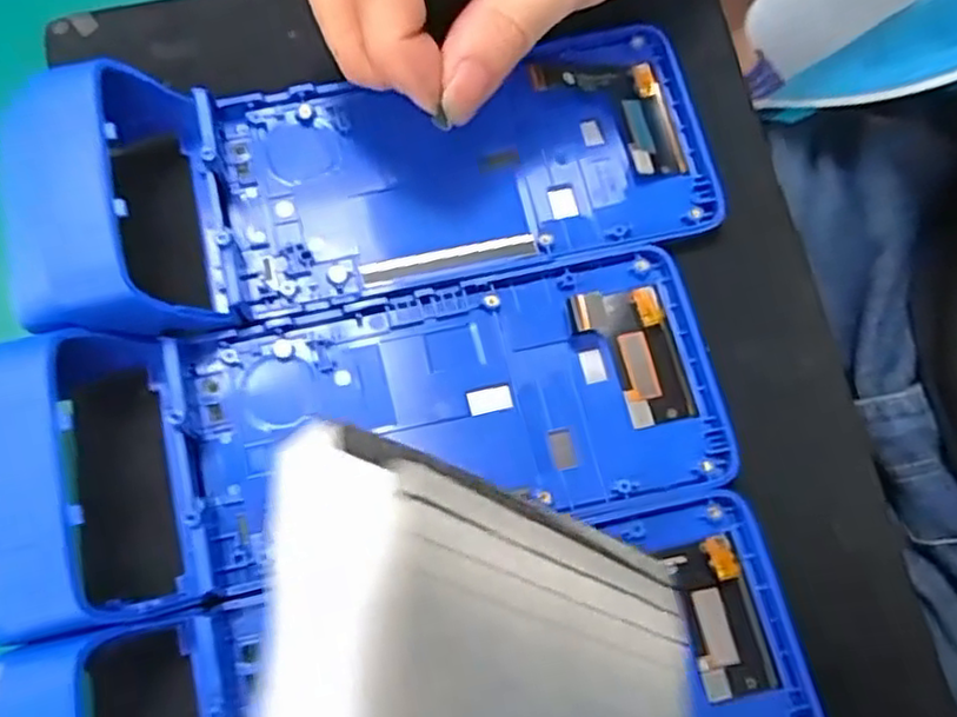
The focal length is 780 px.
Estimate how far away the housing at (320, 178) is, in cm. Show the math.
Edges: (0, 201), (714, 160)
Real span ≈ 22.9 cm
Apparent span = sqrt((714 - 0)^2 + (201 - 160)^2) = 715 px
Depth = focal length * real span / apparent span = 780 * 22.9 / 715 = 25.0 cm
